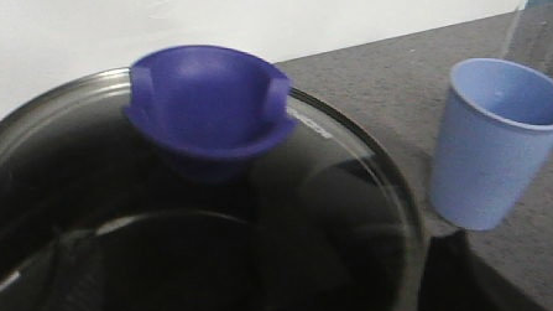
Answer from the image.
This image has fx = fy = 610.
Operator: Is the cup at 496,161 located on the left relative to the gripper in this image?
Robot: No
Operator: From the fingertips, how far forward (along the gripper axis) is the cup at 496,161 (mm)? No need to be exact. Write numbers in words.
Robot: Two hundred fifty-four millimetres
